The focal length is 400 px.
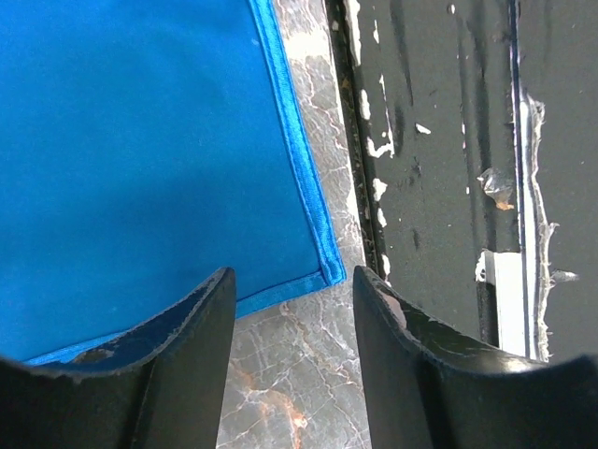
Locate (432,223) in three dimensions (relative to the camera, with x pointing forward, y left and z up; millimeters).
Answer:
(171, -56, 1)

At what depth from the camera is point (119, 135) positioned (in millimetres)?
158

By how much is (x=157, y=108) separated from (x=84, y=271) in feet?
0.250

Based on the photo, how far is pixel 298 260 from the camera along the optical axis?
0.564ft

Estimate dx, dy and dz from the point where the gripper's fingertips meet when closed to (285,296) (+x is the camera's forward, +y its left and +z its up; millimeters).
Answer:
(26, 4, -12)

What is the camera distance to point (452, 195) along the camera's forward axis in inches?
6.59

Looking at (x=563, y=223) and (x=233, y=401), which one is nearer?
(x=563, y=223)

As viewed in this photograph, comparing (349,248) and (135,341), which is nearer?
(135,341)

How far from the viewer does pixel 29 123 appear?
15.7 centimetres

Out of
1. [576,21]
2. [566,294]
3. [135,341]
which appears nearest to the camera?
[135,341]

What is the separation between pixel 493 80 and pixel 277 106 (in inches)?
3.35

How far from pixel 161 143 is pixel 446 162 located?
0.376 feet

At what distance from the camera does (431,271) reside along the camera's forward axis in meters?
0.176

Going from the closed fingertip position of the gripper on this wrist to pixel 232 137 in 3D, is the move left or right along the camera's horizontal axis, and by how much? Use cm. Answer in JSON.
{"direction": "left", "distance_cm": 2.4}

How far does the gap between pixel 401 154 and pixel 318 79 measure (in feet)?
0.146

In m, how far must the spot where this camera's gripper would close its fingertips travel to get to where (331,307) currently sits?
0.039

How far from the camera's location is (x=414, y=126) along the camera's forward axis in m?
0.161

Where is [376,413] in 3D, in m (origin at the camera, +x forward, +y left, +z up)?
(0.104, -0.020, -0.049)

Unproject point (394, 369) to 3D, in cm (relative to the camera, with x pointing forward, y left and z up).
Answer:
(8.4, -2.0, -3.0)

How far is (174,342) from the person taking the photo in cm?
8.1

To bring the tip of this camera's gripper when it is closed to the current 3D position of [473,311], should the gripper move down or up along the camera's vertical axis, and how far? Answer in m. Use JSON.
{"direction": "down", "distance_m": 0.020}

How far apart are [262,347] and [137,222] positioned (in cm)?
7.7

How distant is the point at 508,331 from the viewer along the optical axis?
18.2 cm

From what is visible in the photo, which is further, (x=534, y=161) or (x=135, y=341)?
(x=534, y=161)

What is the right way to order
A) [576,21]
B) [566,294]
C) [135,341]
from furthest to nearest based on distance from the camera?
[566,294] → [576,21] → [135,341]

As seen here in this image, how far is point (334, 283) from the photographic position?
174 mm
